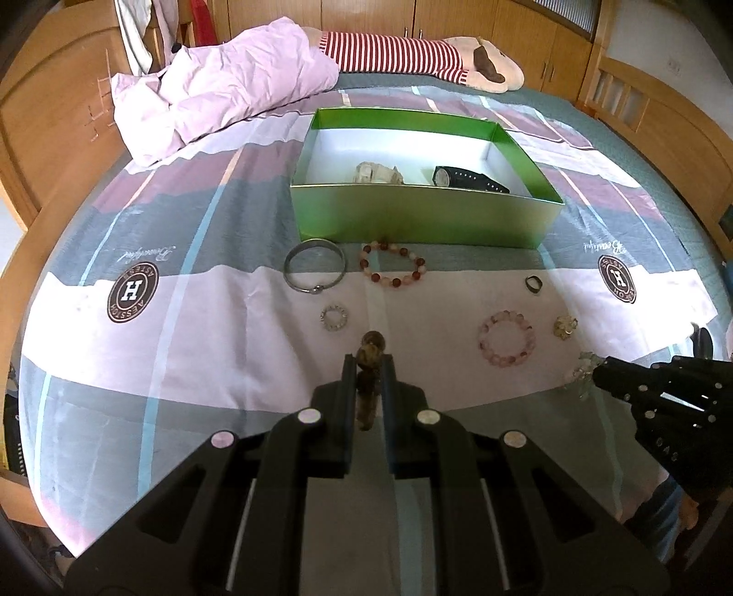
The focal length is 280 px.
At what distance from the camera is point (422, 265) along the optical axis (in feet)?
0.873

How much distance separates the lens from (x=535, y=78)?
958 millimetres

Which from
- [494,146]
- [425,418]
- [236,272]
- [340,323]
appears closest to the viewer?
[425,418]

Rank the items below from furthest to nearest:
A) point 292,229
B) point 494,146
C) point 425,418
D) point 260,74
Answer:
point 260,74 → point 494,146 → point 292,229 → point 425,418

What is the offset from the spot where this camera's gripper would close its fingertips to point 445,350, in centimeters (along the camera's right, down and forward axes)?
(6.4, 1.3, 9.1)

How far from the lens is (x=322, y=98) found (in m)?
0.561

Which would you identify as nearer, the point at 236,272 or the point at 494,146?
the point at 236,272

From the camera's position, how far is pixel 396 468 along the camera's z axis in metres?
0.062

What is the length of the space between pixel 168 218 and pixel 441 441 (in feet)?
1.316

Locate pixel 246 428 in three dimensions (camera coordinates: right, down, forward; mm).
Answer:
(-89, 101, 176)

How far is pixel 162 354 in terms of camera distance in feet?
0.664

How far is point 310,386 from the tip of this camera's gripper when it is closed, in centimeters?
8.9

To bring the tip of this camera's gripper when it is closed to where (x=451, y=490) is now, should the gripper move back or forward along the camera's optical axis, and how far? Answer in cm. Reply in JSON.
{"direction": "back", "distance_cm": 8.4}

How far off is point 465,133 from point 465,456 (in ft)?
1.433

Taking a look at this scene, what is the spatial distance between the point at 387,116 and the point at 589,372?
393 millimetres

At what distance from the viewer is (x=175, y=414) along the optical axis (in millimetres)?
174

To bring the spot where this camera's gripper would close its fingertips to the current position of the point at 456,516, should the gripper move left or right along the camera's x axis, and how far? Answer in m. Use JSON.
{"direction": "right", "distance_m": 0.018}

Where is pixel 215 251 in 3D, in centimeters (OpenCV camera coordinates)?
(-16.4, -4.3, 27.0)

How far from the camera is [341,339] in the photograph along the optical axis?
8.82 inches

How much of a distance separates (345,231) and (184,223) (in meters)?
0.217

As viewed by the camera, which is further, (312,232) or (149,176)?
(149,176)

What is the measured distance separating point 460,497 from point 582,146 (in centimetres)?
89.7

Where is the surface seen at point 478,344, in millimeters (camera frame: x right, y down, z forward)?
(95, 45, 225)

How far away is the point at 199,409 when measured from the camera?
18.0cm

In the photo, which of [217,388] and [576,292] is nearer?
[217,388]

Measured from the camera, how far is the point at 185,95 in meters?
0.402

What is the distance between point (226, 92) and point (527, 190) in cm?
58.3
